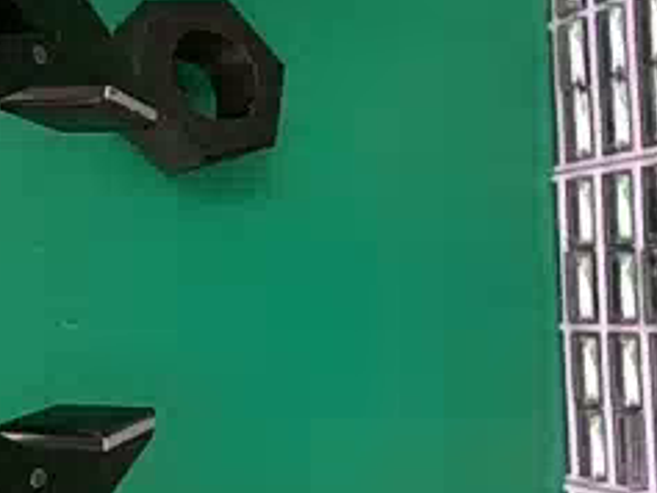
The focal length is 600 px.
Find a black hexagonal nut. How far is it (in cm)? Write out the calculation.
Location: (178, 31)
Opposite edges: (192, 1), (210, 161)
Apparent size = √((210 − 192)² + (161 − 1)²) = 161 px
Physical size ≈ 8.5 cm
Distance from the camera = focal length × physical size / apparent size = 600 × 8.5 / 161 = 31.7 cm
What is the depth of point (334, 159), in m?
0.445
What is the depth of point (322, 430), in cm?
42.5
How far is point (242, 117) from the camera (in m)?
0.341
